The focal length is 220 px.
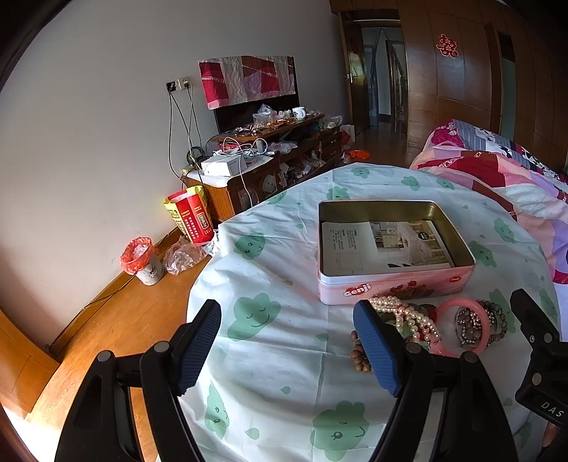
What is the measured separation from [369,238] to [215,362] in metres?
0.27

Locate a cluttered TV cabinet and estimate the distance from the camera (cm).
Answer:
[270, 156], 126.5 cm

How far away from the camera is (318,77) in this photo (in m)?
1.94

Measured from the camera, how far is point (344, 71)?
2294 mm

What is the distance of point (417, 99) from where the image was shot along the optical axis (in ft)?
6.66

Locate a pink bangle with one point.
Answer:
[458, 329]

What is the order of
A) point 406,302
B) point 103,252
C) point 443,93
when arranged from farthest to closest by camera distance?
point 443,93 > point 103,252 > point 406,302

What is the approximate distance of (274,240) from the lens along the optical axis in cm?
32.5

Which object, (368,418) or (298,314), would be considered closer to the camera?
(368,418)

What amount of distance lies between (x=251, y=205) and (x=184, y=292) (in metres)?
0.64

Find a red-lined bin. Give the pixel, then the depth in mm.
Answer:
(142,261), 1006 mm

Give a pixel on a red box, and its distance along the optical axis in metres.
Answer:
(192, 213), 1.220 metres

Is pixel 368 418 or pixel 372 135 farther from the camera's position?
pixel 372 135

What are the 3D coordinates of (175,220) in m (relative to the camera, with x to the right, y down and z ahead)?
(-0.689, -0.154, 1.238)

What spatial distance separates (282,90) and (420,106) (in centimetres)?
200.1

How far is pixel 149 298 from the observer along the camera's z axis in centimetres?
106.5

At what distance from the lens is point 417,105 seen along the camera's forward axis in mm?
2085

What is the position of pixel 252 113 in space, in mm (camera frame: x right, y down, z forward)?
(-245, -967, 1392)

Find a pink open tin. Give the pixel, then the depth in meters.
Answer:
[396, 284], 0.209 meters

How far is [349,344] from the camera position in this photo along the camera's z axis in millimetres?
196

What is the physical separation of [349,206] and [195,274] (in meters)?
1.06

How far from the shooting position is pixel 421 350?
65 mm
